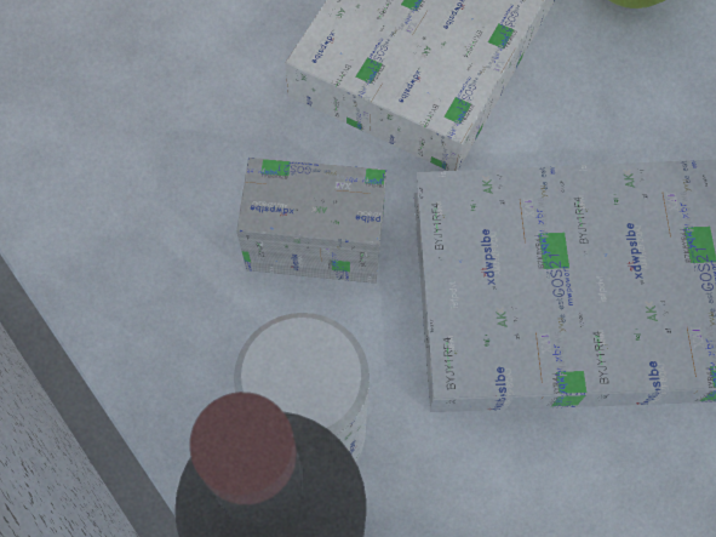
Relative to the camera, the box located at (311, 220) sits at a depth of 572 mm.
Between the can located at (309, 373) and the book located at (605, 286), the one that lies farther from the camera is the book.
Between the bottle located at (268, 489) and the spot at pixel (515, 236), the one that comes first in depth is the bottle located at (268, 489).
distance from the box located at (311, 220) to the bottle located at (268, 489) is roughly 305 mm
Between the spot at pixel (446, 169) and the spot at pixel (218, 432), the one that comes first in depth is the spot at pixel (218, 432).
